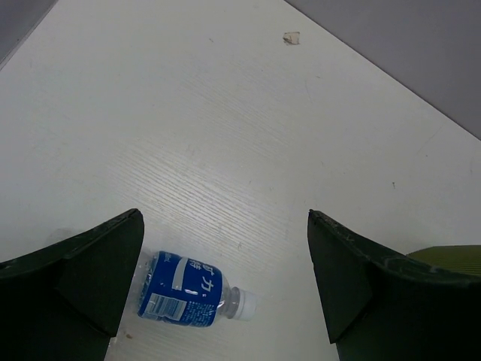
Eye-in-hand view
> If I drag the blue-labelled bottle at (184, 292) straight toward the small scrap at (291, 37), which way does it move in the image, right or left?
right
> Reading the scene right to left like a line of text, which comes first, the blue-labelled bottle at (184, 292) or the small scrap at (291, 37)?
the small scrap
